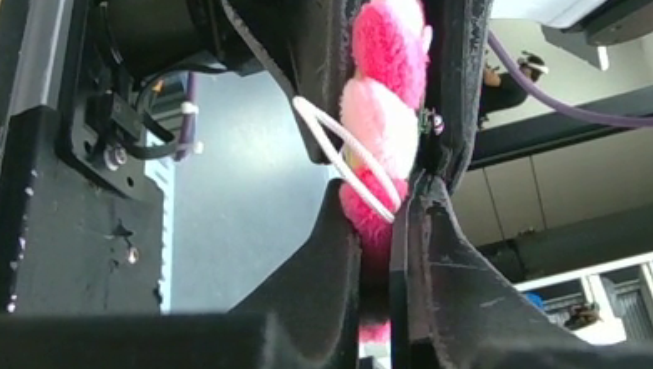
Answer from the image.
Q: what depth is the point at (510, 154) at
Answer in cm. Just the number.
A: 424.1
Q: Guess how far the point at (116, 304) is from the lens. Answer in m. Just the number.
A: 0.386
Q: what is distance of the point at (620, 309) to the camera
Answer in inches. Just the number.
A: 144.8
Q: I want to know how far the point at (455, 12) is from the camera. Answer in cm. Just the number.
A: 15.8
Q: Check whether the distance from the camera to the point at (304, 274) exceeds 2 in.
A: Yes
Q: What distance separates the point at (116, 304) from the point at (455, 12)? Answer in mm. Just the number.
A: 283
